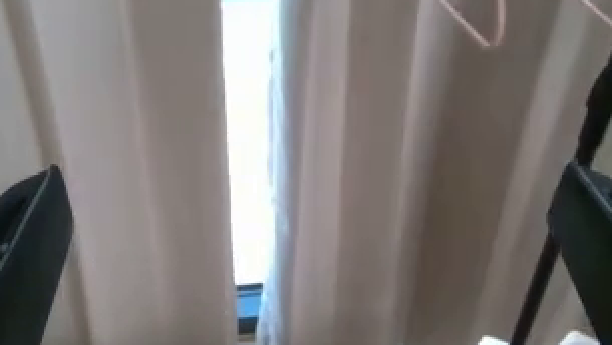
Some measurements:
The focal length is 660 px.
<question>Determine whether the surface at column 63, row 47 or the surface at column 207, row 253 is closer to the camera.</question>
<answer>The surface at column 63, row 47.</answer>
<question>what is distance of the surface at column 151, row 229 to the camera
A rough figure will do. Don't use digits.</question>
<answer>One hundred eight centimetres.</answer>
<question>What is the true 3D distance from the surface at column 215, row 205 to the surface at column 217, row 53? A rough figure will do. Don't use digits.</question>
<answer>Twenty-six centimetres.</answer>
